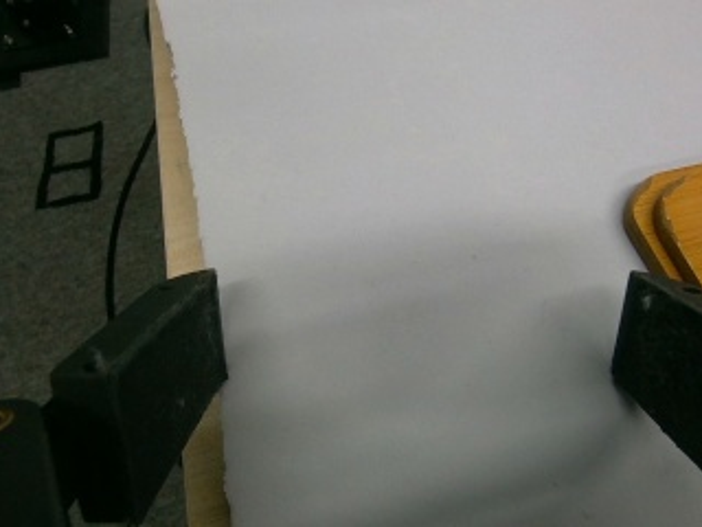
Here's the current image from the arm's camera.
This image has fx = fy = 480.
Guess how far the spot at pixel (580,216) is from the lens.
Close to 11.7 cm.
Guess how far the spot at pixel (525,154) is from the lens.
Close to 12.7 cm.
Guess how far the spot at pixel (121,183) is from the lens.
Close to 101.2 cm.
Guess how far the spot at pixel (180,297) is from the lens.
Close to 8.1 cm.
Guess how far the spot at pixel (472,418) is from the lens.
Close to 9.7 cm.
Guess how far the spot at pixel (332,503) is from the lens.
Close to 9.2 cm.
Estimate how far the spot at pixel (580,216) lies from the spot at pixel (121,183) in the physical scene.
~105.2 cm
